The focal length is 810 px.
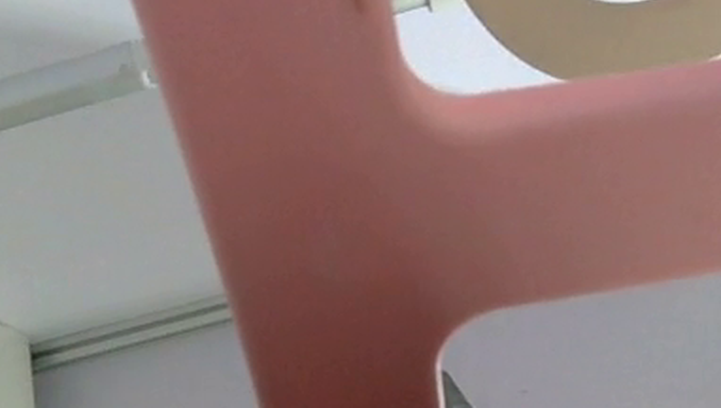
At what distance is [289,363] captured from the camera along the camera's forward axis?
72mm

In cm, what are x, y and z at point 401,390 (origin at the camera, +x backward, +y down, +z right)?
(-7.4, 1.7, 0.4)

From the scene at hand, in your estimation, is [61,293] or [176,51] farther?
[61,293]

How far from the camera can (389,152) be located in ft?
0.215

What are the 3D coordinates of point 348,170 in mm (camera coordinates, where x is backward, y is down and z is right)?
(-66, -2, -1)

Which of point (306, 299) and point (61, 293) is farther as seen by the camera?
point (61, 293)

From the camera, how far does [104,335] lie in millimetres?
1010

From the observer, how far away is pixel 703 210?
7.0cm

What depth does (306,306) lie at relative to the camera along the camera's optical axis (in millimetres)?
70

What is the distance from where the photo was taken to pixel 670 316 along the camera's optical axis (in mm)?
919

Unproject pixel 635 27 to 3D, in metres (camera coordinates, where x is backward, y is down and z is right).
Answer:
(-0.169, -0.036, 0.057)

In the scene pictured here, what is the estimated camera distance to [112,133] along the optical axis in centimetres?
65.5

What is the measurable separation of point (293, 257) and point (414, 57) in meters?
0.583

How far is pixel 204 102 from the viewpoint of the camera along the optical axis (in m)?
0.063

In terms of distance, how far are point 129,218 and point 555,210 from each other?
74.9 cm

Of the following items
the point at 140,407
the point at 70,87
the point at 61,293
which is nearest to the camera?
the point at 70,87

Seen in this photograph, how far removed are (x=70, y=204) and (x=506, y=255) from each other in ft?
2.361

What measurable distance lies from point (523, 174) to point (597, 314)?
36.04 inches

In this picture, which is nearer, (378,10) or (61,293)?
(378,10)

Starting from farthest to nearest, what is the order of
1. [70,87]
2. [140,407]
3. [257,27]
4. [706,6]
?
[140,407]
[70,87]
[706,6]
[257,27]

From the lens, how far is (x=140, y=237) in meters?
0.822

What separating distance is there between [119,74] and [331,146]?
0.319 metres

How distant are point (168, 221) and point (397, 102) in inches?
30.02
